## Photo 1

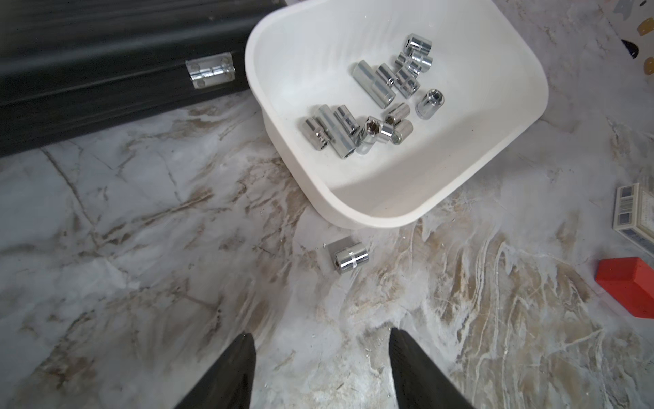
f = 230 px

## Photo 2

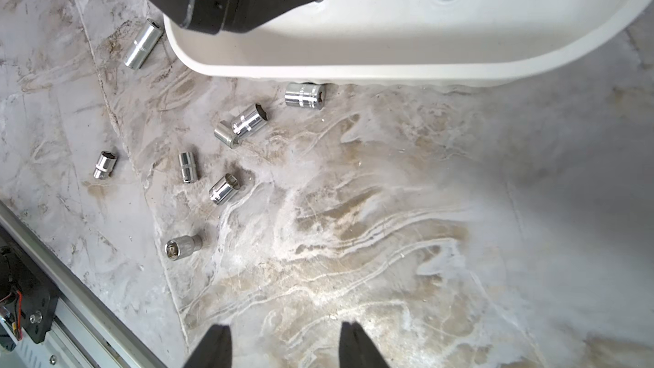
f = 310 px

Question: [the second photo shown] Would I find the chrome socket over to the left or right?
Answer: left

